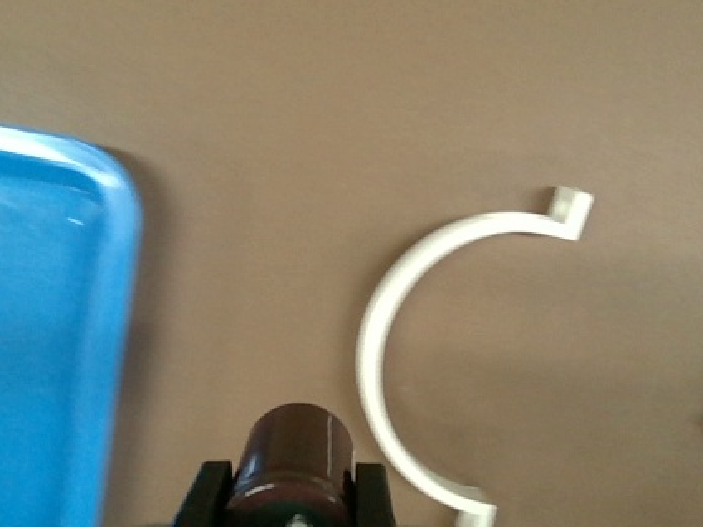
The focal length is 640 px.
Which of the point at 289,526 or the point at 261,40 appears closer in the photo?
the point at 289,526

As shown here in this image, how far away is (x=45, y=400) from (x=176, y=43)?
19.7 centimetres

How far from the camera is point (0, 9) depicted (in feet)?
1.028

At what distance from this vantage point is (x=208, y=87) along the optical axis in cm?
32.7

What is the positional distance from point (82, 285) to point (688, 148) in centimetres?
33.3

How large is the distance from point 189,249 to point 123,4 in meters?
0.127

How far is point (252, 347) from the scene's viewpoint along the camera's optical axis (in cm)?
34.1

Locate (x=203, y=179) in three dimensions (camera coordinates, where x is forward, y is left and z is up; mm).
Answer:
(331, 77, 43)

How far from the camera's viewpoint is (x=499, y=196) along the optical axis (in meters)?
0.348

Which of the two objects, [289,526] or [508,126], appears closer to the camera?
[289,526]

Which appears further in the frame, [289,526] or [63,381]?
[63,381]

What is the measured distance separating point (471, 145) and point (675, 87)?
4.57 inches

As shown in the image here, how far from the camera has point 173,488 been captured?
1.129ft

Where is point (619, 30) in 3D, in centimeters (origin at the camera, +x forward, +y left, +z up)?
(34.6, -14.1, 12.3)

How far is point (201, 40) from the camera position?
325 mm

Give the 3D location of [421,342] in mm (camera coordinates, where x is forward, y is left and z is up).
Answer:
(351, -38, -43)

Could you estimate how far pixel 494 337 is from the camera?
35.5cm

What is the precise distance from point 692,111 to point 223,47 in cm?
25.3

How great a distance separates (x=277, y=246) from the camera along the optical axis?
1.109ft

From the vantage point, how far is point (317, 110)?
0.334 meters

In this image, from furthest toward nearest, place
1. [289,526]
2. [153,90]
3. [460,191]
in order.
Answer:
[460,191] → [153,90] → [289,526]

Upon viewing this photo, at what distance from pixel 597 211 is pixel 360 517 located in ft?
0.888

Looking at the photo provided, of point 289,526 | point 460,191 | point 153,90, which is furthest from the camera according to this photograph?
point 460,191
